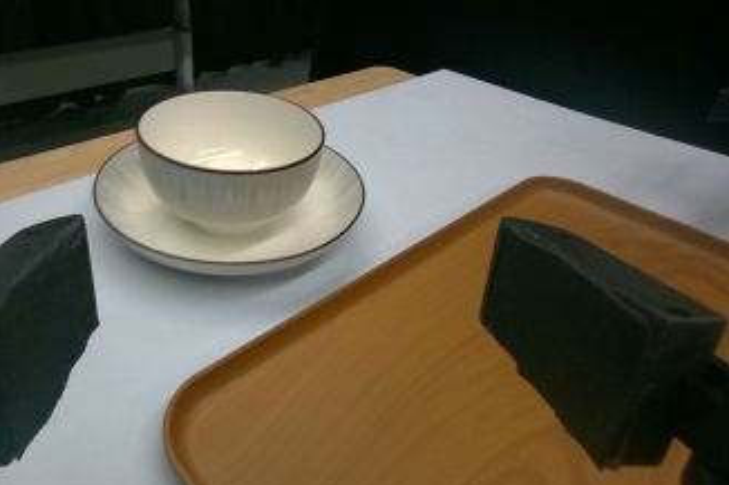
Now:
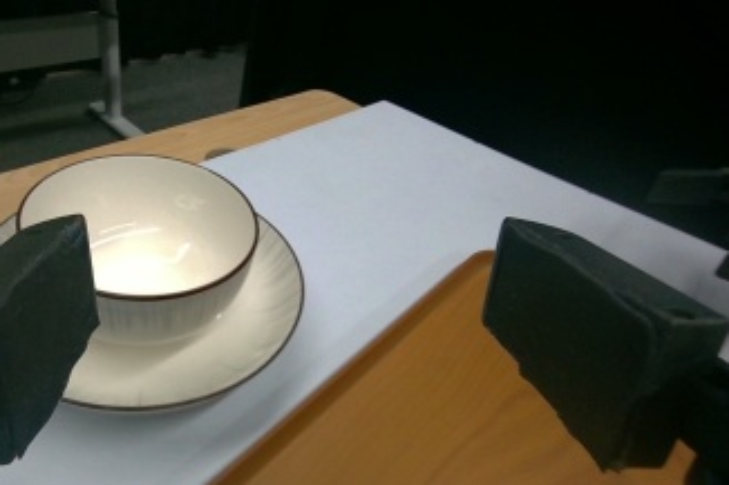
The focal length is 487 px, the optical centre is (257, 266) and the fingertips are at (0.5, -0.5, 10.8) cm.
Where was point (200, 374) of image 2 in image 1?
[278, 249]
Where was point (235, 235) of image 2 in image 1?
[307, 147]
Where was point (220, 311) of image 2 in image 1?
[293, 200]
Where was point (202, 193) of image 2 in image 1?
[279, 118]
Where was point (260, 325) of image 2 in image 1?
[327, 225]
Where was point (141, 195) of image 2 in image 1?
[229, 126]
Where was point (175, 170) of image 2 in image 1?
[257, 103]
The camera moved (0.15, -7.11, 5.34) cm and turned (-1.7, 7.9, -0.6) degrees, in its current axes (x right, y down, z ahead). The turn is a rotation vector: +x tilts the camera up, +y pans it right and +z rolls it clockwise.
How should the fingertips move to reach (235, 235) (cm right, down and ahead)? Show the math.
Same point in image 1: (307, 147)
Lens distortion: small
With the camera's turn undone = (307, 147) rotated by (1.7, -7.9, 0.6) degrees = (241, 132)
Parallax in y = 132 − 235 = -103 px
Pixels from centre = 132 − 266 = -134 px
Depth = (focal length × move down − pixels from centre × move ahead) / parallax = (487 × (-7.11) − (-134) × 5.34) / (-103) = (-3462.57 − (-715.56)) / (-103) = -2747.01 / (-103) = 26.7 cm
Right of the camera = (x − centre x) × depth / focal length = (235 − 257) × 26.7 / 487 = -1.2 cm
Down from the camera = (y − centre y) × depth / focal length = (235 − 266) × 26.7 / 487 = -1.7 cm
From the fingertips = (right, down, depth) − fingertips = (-1.2, -1.7, 26.7) − (0.5, -0.5, 10.8) = (-1.7, -1.2, 15.9) cm
Is that point where the fingertips would close? no
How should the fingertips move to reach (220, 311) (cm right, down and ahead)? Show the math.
Same point in image 1: (293, 200)
Lens distortion: small
With the camera's turn undone = (293, 200) rotated by (1.7, -7.9, 0.6) degrees = (227, 185)
Parallax in y = 185 − 311 = -126 px
Pixels from centre = 185 − 266 = -81 px
Depth = (focal length × move down − pixels from centre × move ahead) / parallax = (487 × (-7.11) − (-81) × 5.34) / (-126) = (-3462.57 − (-432.54)) / (-126) = -3030.03 / (-126) = 24.0 cm
Right of the camera = (x − centre x) × depth / focal length = (220 − 257) × 24.0 / 487 = -1.8 cm
Down from the camera = (y − centre y) × depth / focal length = (311 − 266) × 24.0 / 487 = 2.2 cm
From the fingertips = (right, down, depth) − fingertips = (-1.8, 2.2, 24.0) − (0.5, -0.5, 10.8) = (-2.3, 2.7, 13.2) cm
Is that point where the fingertips would close? no
